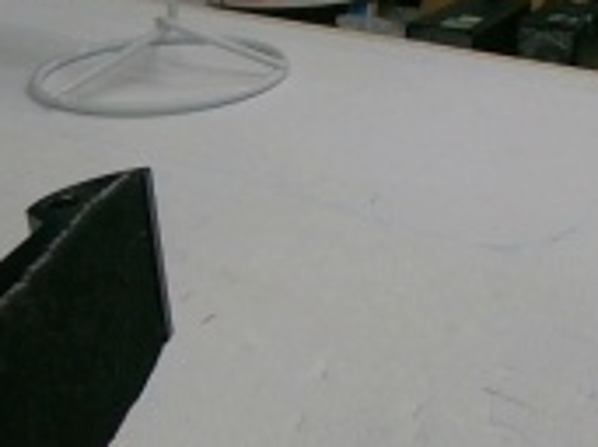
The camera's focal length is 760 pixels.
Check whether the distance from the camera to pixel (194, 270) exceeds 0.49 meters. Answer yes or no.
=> no
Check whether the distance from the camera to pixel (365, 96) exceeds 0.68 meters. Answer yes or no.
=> no
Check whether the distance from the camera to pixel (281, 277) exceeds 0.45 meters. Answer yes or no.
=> no
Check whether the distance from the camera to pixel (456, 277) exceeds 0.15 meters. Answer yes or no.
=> yes
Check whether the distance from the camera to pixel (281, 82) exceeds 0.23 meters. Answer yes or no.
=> yes
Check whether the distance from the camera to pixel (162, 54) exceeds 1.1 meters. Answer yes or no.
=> no
